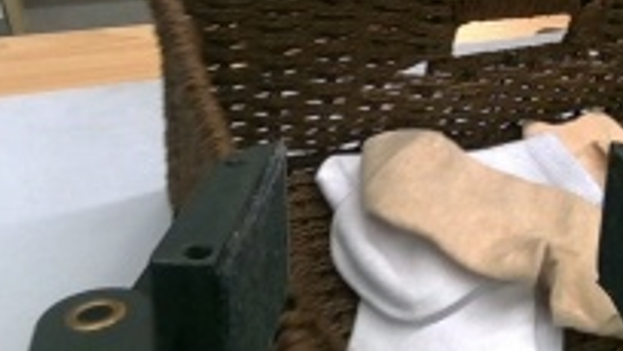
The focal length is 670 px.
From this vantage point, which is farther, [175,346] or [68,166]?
[68,166]

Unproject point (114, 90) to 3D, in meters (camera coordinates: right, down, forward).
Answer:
(-0.115, -0.051, 0.403)

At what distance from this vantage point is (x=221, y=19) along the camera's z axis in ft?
0.975

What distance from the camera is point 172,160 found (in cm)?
28.7

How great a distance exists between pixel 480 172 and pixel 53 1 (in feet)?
5.065

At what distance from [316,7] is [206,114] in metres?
0.118

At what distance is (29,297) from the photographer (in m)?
0.299

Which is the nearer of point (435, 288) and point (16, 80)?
point (435, 288)

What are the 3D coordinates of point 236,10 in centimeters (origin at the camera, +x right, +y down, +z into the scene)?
(-3.2, -7.3, 29.6)

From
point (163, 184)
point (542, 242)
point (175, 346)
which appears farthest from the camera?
point (163, 184)

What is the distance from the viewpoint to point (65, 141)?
37.0 centimetres

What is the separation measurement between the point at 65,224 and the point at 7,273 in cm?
3.4

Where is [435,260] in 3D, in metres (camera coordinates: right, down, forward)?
(0.055, 0.038, 0.290)

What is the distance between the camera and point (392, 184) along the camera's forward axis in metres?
0.300

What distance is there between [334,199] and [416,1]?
106 millimetres

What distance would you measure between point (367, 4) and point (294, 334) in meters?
0.193

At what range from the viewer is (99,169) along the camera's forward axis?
1.171 feet

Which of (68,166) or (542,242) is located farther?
(68,166)

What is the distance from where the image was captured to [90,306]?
7.0 cm

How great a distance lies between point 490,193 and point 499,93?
8.2cm

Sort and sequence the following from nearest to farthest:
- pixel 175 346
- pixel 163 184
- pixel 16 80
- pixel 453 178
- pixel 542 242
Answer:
pixel 175 346 < pixel 542 242 < pixel 453 178 < pixel 163 184 < pixel 16 80

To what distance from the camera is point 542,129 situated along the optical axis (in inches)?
15.37

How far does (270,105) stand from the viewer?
0.335 m
